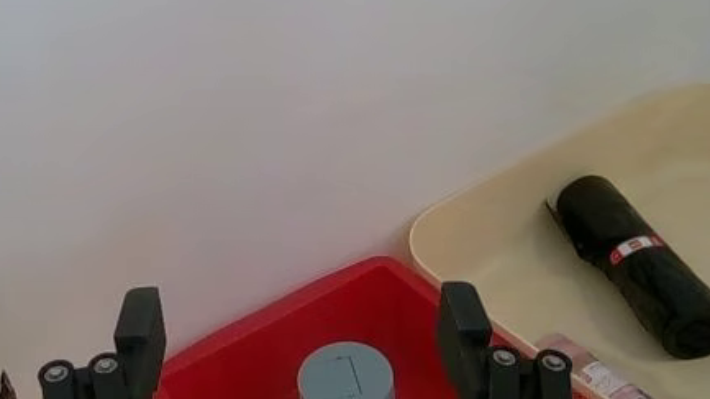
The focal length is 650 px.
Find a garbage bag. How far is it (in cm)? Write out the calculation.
Location: (645, 266)
Endpoints: (618, 291), (667, 245)
Size in the image = √((667 − 618)² + (291 − 245)²) = 67 px
True size ≈ 4.5 cm
Depth = focal length × true size ÷ size in the image = 650 × 4.5 ÷ 67 = 43.7 cm
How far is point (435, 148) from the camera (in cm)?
43.9
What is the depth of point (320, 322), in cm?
42.2
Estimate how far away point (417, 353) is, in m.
0.423
